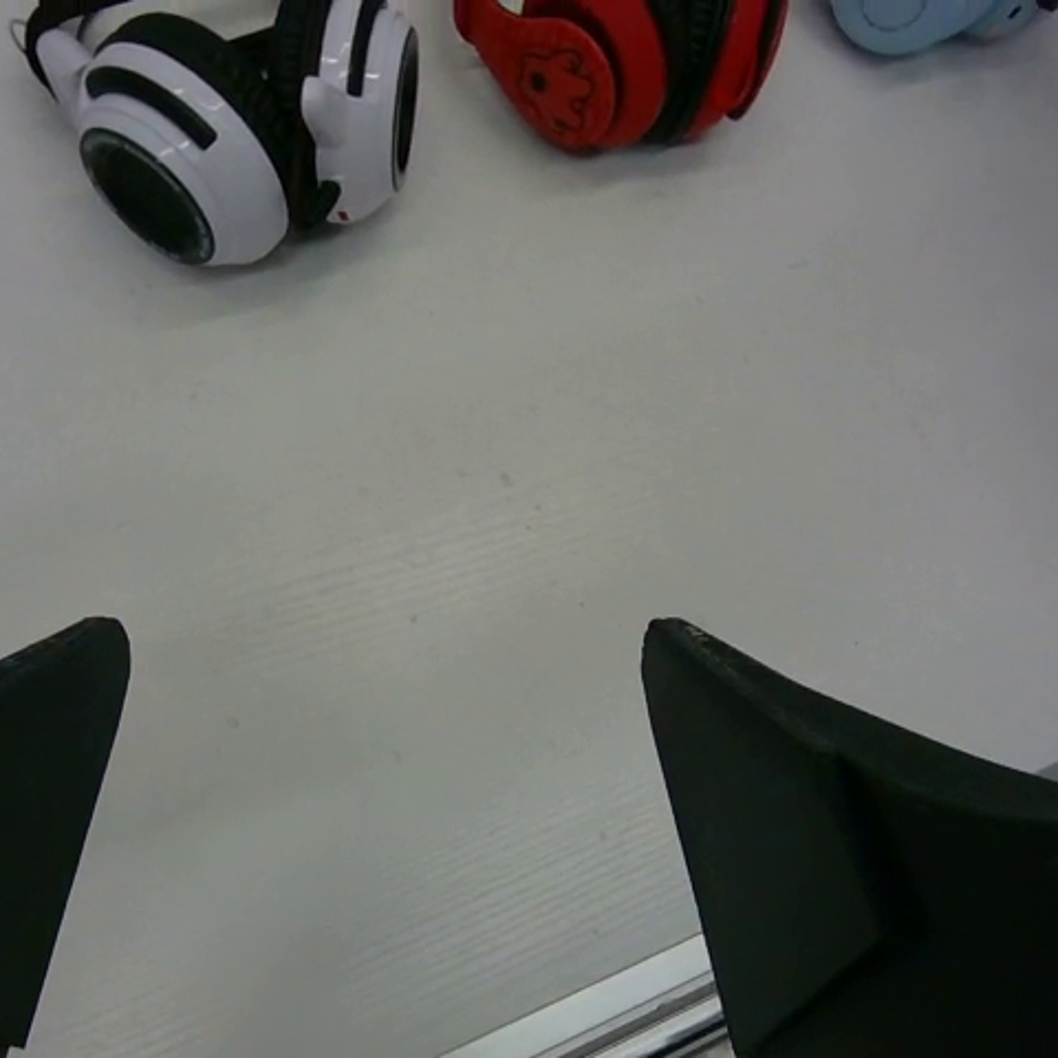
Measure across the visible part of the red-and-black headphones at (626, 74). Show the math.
Actual span: about 12.7 cm
Endpoints: (494, 74), (765, 74)
Apparent span = 765 - 494 = 271 px
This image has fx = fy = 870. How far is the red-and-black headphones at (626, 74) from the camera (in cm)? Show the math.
Depth = focal length * actual span / apparent span = 870 * 12.7 / 271 = 40.8 cm
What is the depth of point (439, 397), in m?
0.396
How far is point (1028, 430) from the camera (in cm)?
43.9
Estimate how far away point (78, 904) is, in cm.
32.2
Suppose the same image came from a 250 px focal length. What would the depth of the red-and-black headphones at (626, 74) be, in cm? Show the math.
Depth = focal length * actual span / apparent span = 250 * 12.7 / 271 = 11.7 cm
